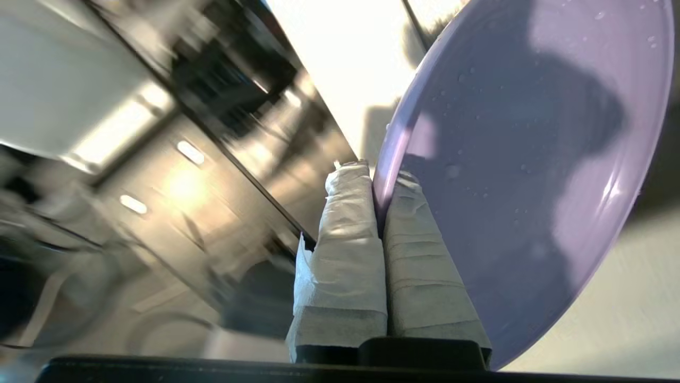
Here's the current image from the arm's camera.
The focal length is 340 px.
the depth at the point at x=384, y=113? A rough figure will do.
32 cm
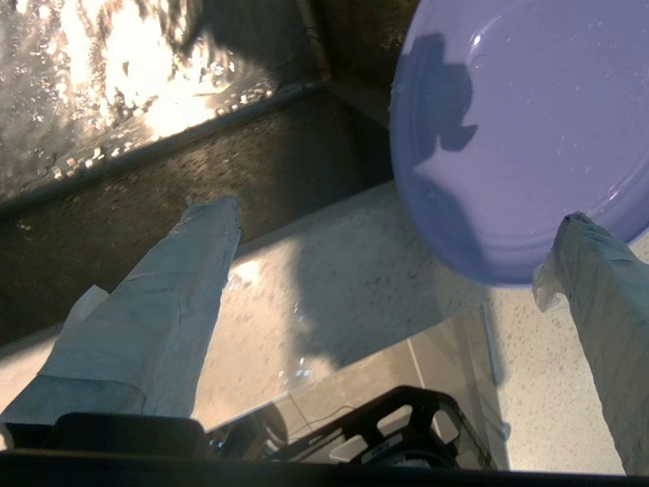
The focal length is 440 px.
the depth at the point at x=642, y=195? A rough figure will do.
23 cm
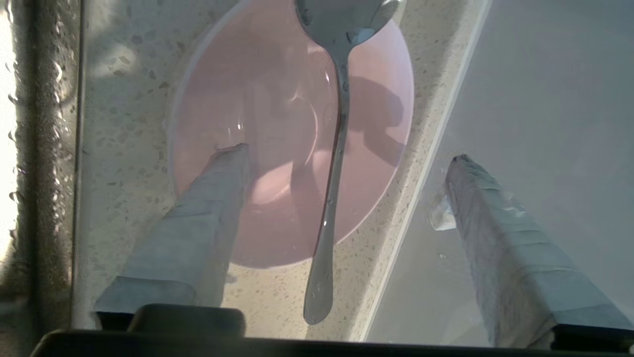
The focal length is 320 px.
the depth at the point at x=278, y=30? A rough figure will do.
15 cm
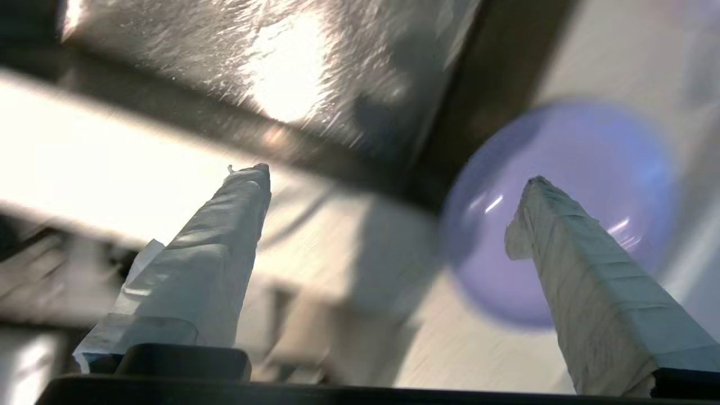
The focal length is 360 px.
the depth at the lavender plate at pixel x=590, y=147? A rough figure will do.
31 cm
